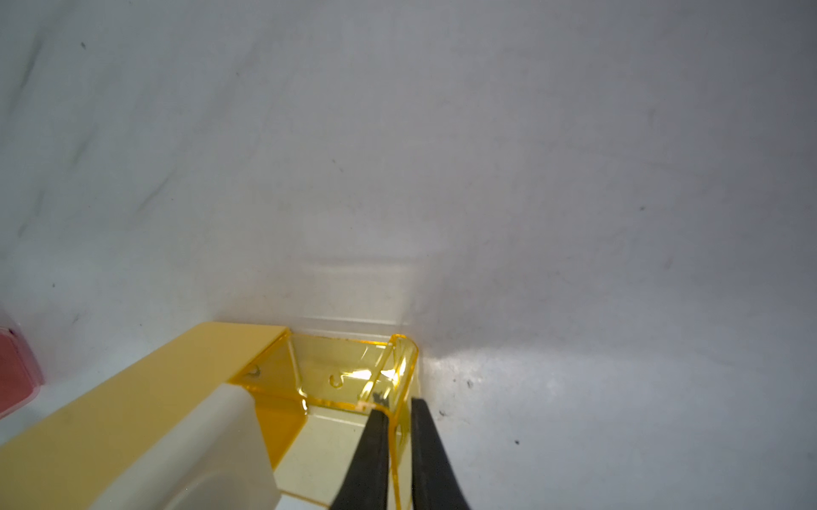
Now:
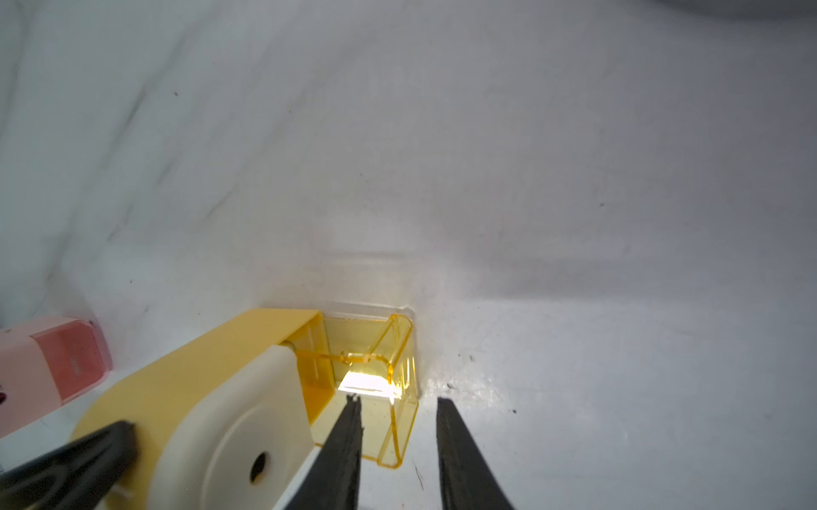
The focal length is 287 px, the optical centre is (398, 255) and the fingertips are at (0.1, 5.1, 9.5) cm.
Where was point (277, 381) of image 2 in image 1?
[227, 436]
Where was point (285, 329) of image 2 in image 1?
[241, 357]
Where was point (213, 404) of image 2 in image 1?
[128, 492]
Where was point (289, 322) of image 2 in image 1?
[247, 348]
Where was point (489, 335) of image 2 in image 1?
[491, 358]
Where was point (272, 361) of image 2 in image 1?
[220, 410]
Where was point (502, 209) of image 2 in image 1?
[517, 209]
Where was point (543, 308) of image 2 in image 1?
[559, 329]
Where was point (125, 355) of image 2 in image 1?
[57, 369]
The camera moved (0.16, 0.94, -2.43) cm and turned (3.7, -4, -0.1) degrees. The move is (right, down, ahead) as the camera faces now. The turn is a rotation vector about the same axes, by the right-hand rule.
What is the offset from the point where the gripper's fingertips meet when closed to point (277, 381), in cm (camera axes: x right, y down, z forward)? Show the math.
In image 1: (227, 436)
Lens distortion: small
With the camera's turn undone = (227, 436) rotated by (-3.7, 4, 0.1) degrees = (246, 455)
Disparity in y = 455 - 381 = 74 px
Pixels from centre = 455 - 255 = 200 px
Depth = (focal length * move down - pixels from centre * move ahead) / disparity = (287 * 0.94 - 200 * (-2.43)) / 74 = (269.78 - (-486)) / 74 = 755.78 / 74 = 10.2 cm
Right of the camera ~ -4.3 cm
Down from the camera ~ 4.2 cm
From the fingertips = (right, down, depth) - fingertips = (-4.3, 4.2, 10.2) - (0.1, 5.1, 9.5) = (-4.4, -0.9, 0.7) cm
Is that point where the fingertips would close? maybe
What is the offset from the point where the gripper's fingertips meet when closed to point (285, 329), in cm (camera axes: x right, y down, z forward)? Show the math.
In image 1: (241, 357)
Lens distortion: small
With the camera's turn undone = (241, 357) rotated by (-3.7, 4, 0.1) degrees = (262, 374)
Disparity in y = 374 - 329 = 45 px
Pixels from centre = 374 - 255 = 119 px
Depth = (focal length * move down - pixels from centre * move ahead) / disparity = (287 * 0.94 - 119 * (-2.43)) / 45 = (269.78 - (-289.17)) / 45 = 558.95 / 45 = 12.4 cm
Right of the camera ~ -4.9 cm
Down from the camera ~ 3.0 cm
From the fingertips = (right, down, depth) - fingertips = (-4.9, 3.0, 12.4) - (0.1, 5.1, 9.5) = (-5.0, -2.1, 2.9) cm
Is that point where the fingertips would close? no
